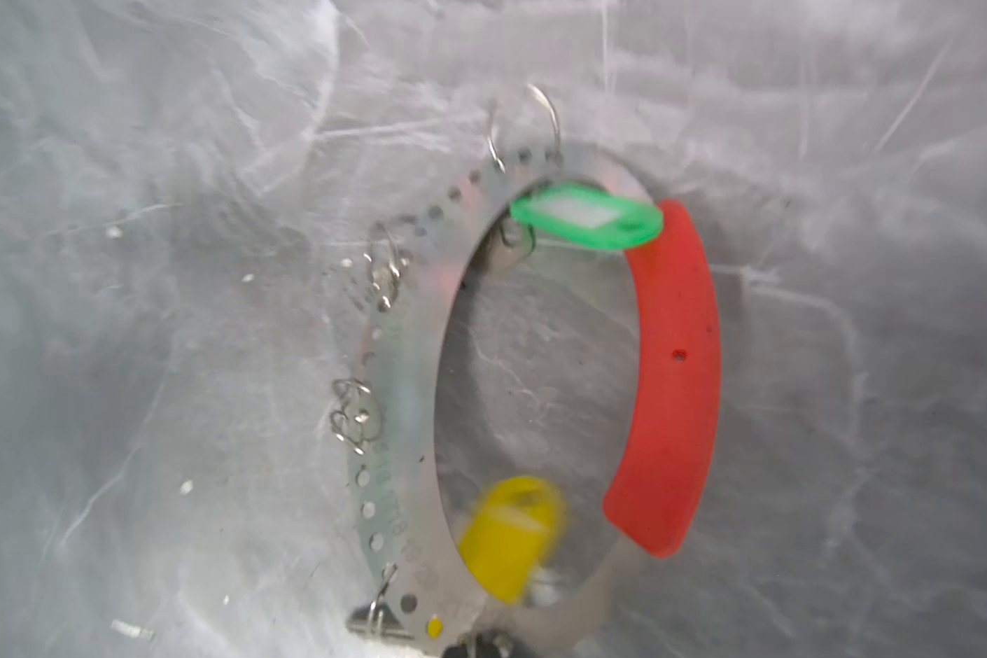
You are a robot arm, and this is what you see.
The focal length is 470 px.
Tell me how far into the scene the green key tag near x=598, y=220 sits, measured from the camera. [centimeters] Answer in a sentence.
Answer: From where the picture was taken, the green key tag near x=598, y=220 is about 12.2 cm away.
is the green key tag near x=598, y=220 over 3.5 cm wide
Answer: nope
